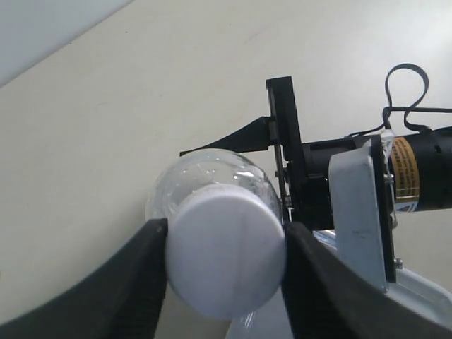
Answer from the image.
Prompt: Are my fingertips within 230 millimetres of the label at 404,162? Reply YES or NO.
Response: YES.

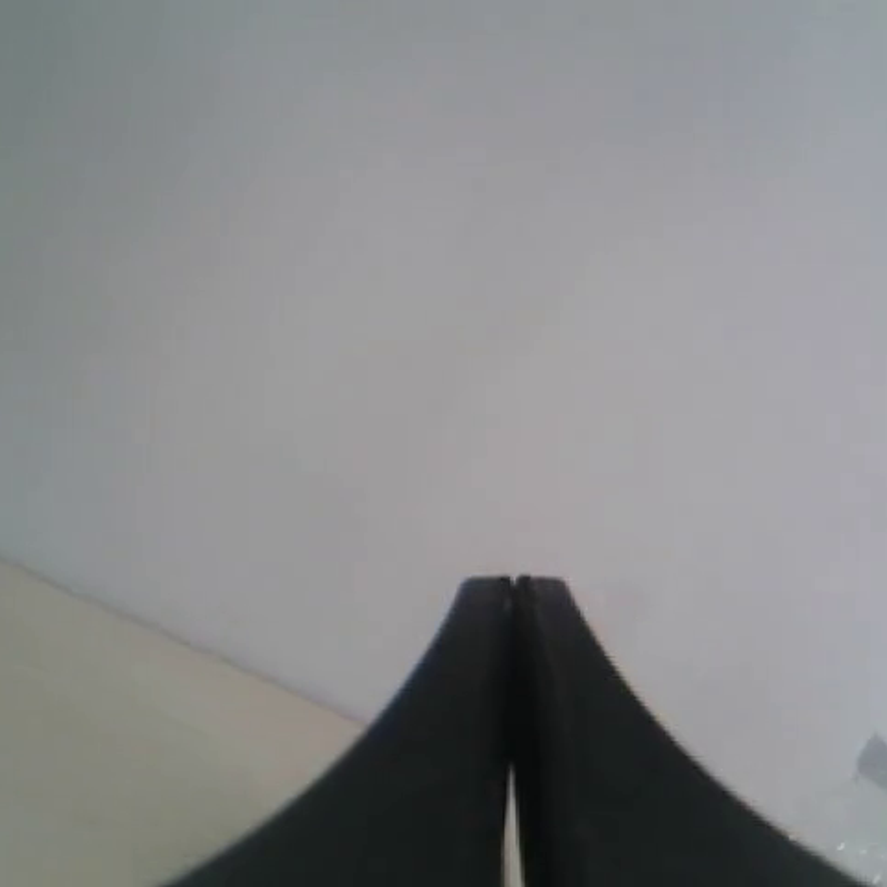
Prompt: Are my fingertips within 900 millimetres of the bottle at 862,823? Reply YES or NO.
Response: YES.

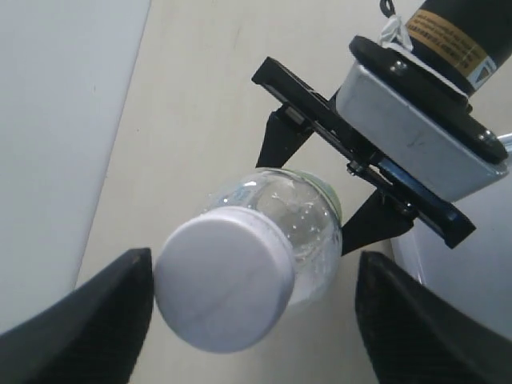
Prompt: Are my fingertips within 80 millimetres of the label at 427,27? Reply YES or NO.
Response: NO.

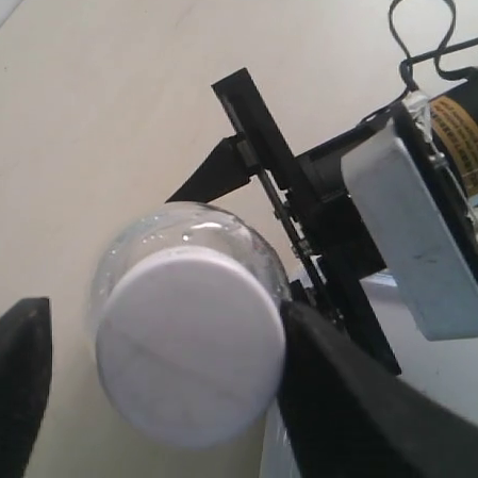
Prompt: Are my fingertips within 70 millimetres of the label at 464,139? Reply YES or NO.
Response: NO.

